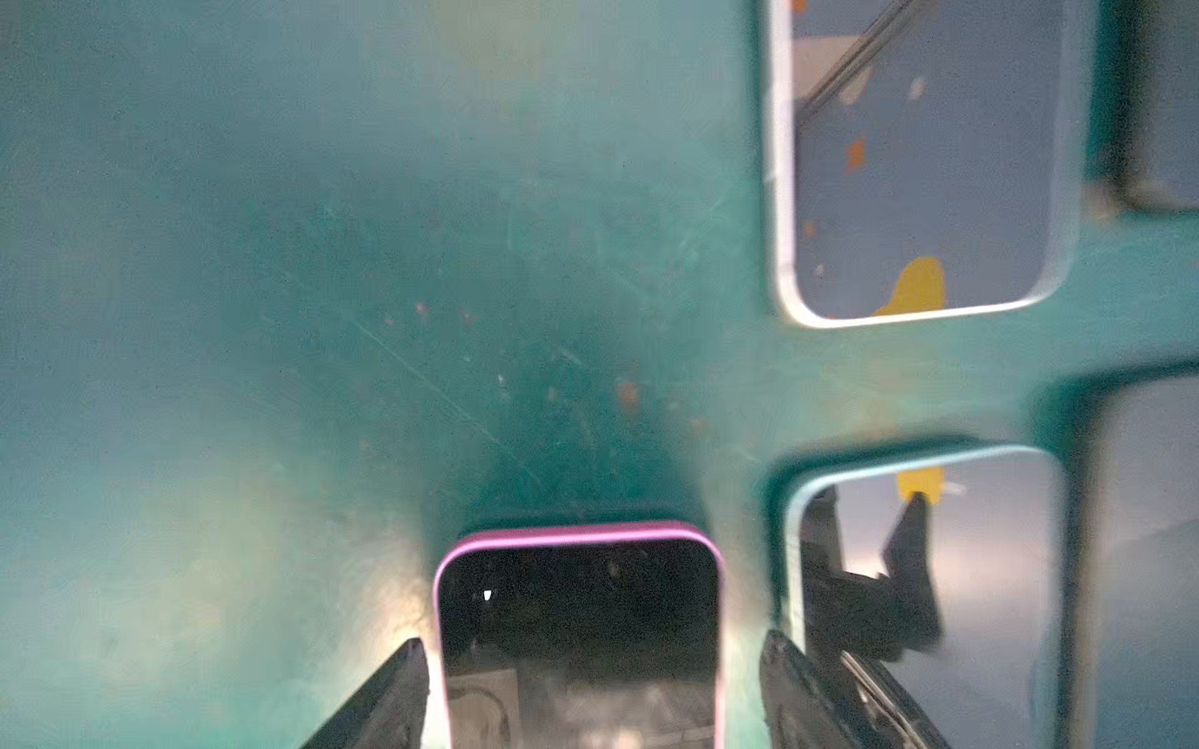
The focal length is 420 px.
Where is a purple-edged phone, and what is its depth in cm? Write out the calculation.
Pixel: (576, 615)
Edge pixels: (439, 636), (719, 635)
Size in the image = sqrt((719 - 439)^2 + (636 - 635)^2) = 280 px
True size ≈ 7.2 cm
Distance = focal length * true size / size in the image = 420 * 7.2 / 280 = 10.8 cm
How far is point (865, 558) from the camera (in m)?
0.114
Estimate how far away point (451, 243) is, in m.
0.099
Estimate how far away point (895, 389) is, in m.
0.111
